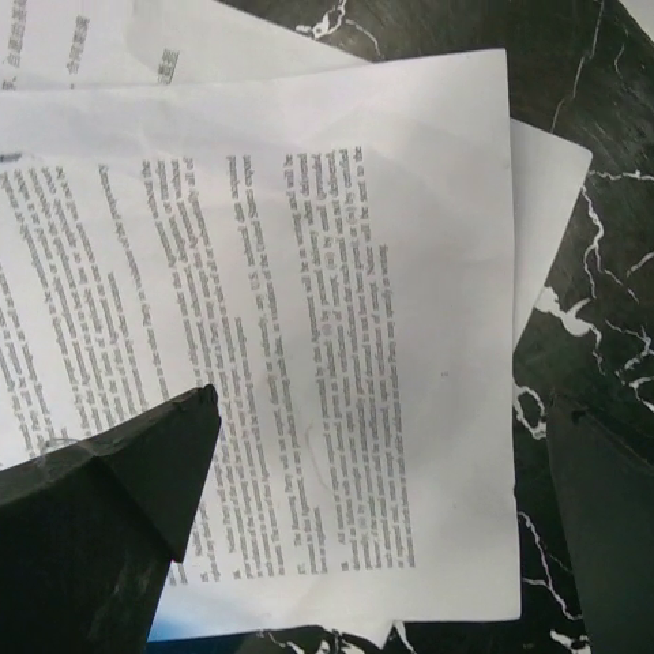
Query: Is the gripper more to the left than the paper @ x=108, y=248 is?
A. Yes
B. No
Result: B.
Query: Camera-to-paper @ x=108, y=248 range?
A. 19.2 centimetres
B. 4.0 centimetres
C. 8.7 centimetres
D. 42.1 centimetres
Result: A.
